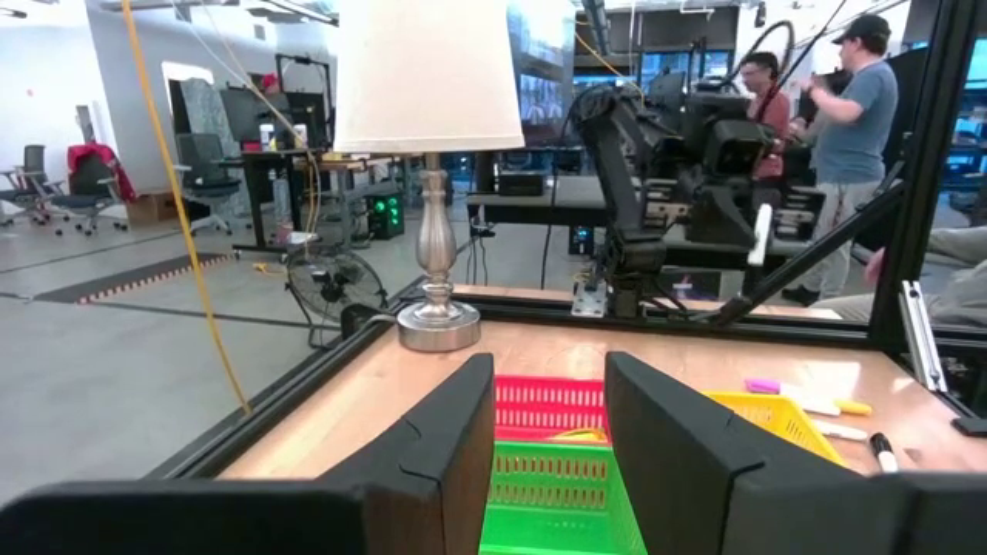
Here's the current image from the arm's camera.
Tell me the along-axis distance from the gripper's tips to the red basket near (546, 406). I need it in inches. Still 14.2 in.
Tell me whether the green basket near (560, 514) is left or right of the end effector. Right!
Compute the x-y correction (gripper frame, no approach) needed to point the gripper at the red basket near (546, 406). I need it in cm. You'd move 4.1 cm right and 25.1 cm down.
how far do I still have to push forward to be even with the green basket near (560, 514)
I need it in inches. 8.8 in forward.
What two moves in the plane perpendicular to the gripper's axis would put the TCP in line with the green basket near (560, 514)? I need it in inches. It's 1.6 in right and 10.4 in down.
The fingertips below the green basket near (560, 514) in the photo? No.
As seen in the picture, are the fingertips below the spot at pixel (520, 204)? Yes.
